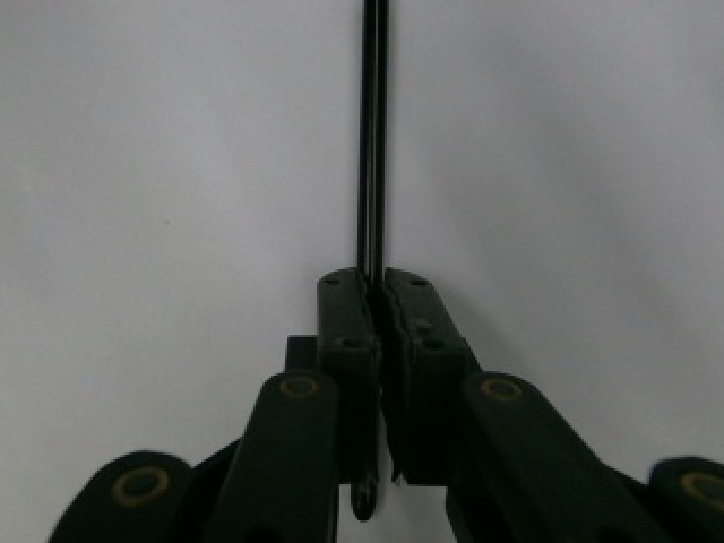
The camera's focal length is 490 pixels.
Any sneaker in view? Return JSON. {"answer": false}
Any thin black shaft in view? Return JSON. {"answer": true}
